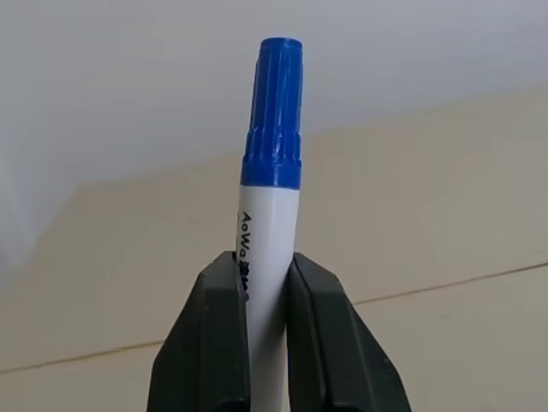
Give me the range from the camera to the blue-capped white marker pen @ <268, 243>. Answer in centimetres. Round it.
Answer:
about 13 cm
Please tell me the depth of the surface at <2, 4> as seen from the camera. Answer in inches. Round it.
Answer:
about 32 in
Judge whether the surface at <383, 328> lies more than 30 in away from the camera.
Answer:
no
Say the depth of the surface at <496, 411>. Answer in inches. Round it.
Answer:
about 13 in
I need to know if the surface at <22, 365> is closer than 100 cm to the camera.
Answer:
yes
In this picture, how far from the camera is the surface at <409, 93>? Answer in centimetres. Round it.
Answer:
about 91 cm
